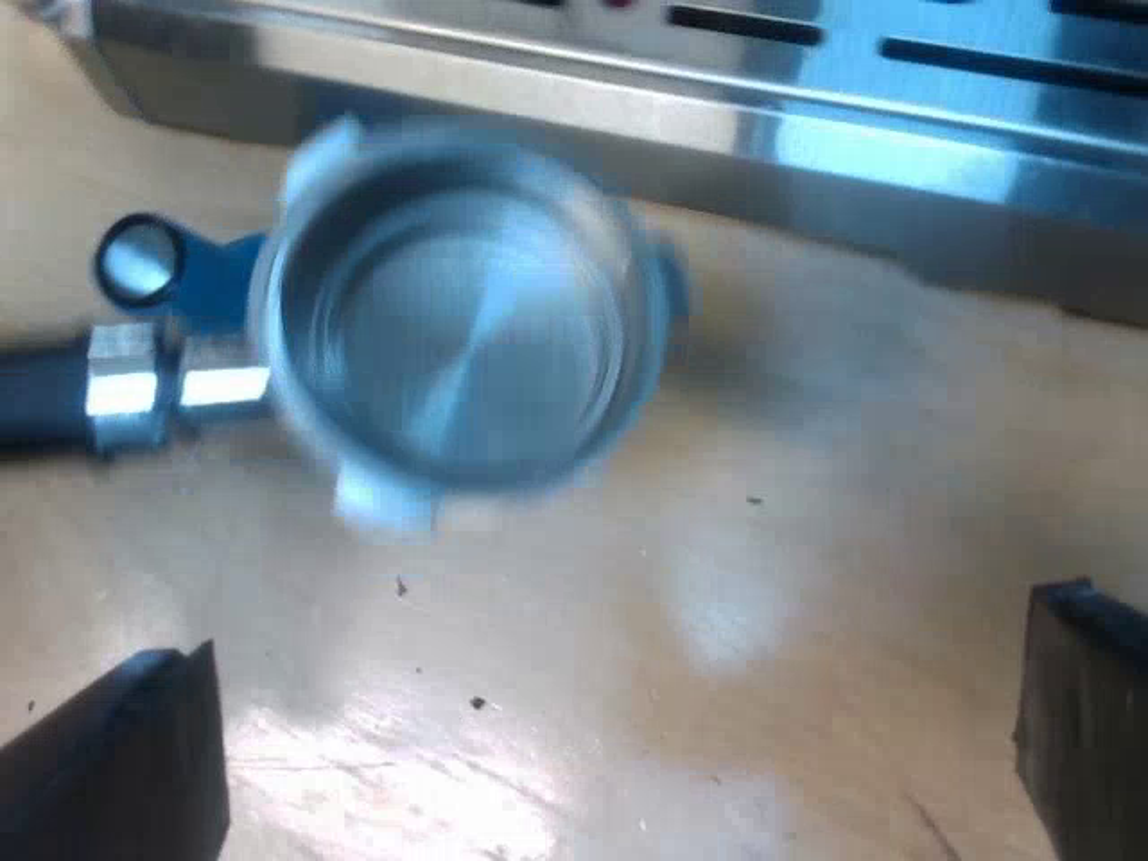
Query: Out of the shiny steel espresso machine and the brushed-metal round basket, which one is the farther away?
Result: shiny steel espresso machine
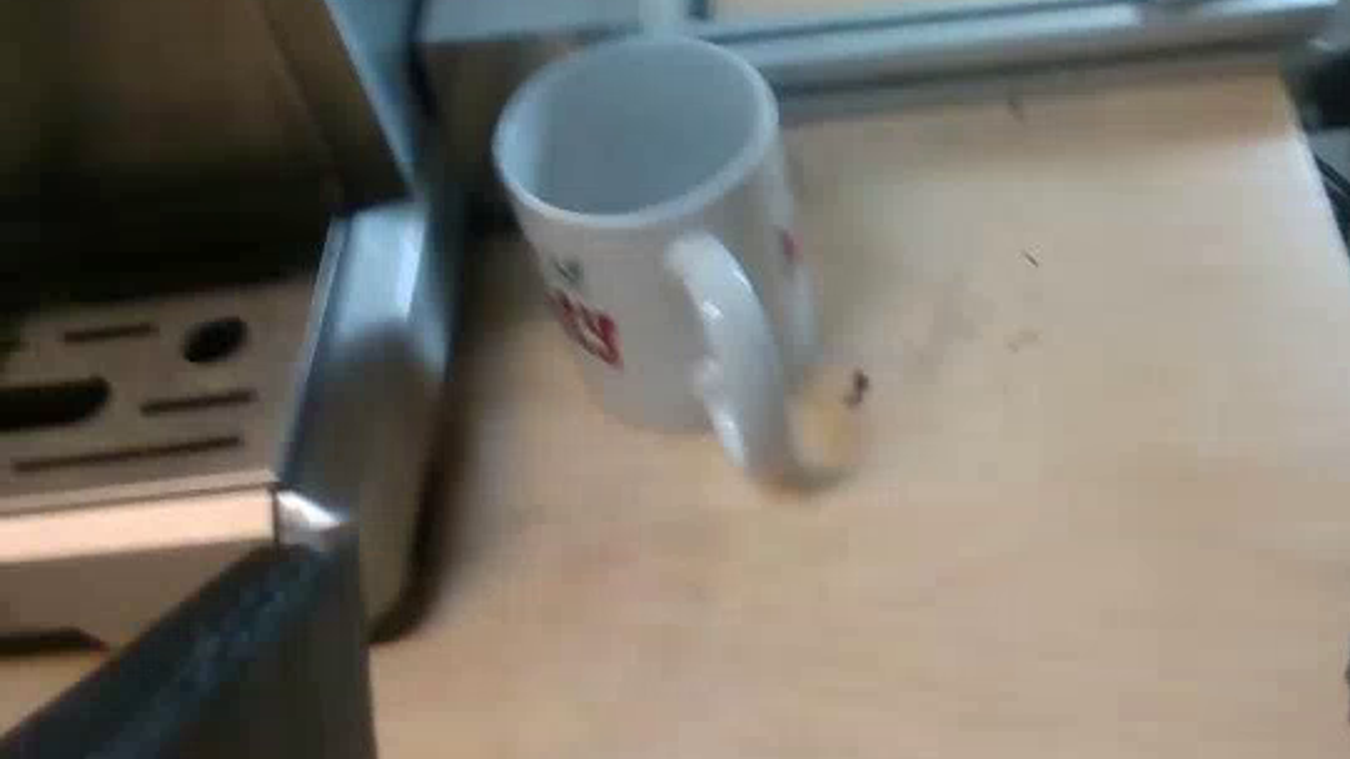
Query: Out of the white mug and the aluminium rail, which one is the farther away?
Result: aluminium rail
